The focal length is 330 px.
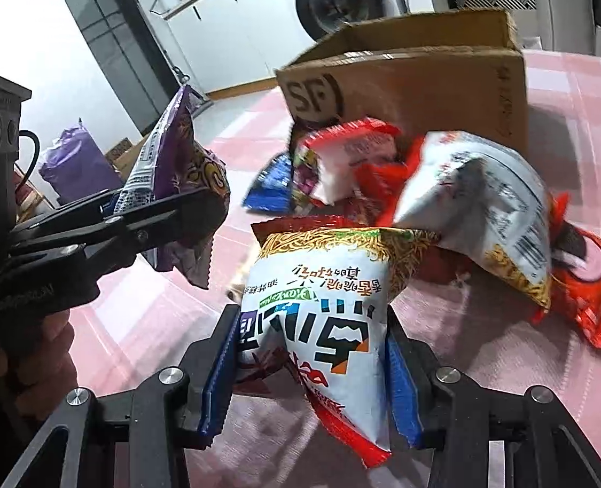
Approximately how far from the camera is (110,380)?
0.24m

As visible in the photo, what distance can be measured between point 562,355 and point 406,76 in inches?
8.34

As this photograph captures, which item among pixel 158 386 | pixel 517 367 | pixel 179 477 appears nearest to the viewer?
pixel 179 477

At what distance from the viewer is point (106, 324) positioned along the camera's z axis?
0.29m

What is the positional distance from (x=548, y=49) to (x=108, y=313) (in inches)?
73.33

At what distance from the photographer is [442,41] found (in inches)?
11.75

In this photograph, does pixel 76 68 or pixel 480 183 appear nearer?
pixel 480 183

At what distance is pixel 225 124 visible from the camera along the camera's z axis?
2.17m

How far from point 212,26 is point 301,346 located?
267.6 centimetres

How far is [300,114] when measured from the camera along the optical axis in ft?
0.97

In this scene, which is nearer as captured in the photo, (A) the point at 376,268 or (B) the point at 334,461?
(A) the point at 376,268

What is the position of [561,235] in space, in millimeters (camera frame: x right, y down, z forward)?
(155, -4, 149)

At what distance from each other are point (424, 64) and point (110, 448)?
260mm

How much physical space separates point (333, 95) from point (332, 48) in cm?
12.2

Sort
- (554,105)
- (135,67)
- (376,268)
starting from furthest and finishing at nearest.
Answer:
(135,67) → (554,105) → (376,268)

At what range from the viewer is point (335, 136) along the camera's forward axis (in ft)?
0.66

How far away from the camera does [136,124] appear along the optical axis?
239.6cm

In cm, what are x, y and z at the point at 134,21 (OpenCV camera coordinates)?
(-141.8, -186.4, 202.7)

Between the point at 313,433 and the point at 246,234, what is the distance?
0.19 m

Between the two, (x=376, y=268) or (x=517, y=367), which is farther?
(x=517, y=367)

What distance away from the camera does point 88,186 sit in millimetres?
1247

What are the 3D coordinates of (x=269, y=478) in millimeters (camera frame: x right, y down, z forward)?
(-18, 132, 149)

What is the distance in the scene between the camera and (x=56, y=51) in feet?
3.80
